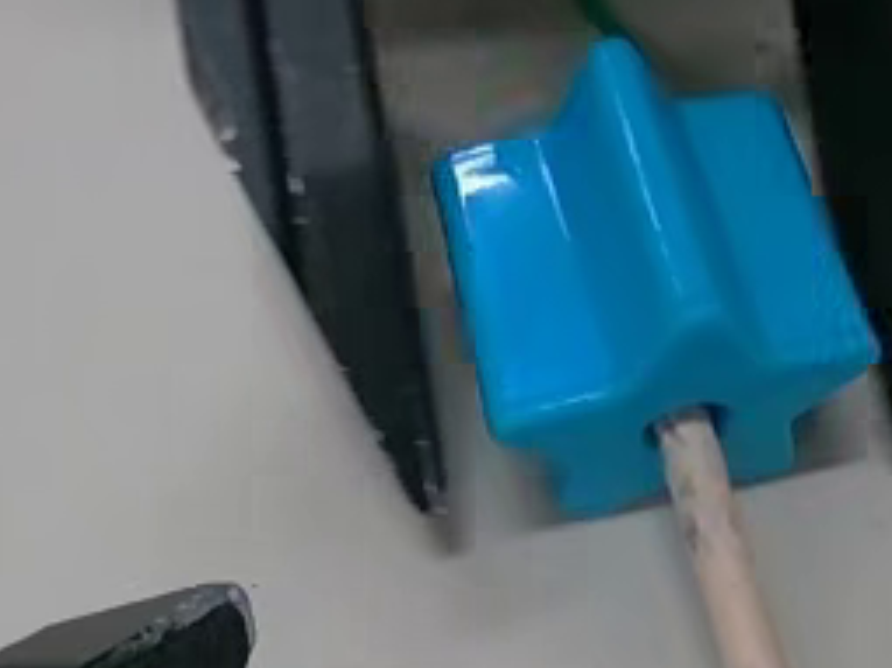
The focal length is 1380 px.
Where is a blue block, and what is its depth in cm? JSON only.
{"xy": [655, 281], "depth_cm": 11.2}
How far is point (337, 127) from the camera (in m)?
0.118
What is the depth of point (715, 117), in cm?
12.5
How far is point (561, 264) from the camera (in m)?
0.120
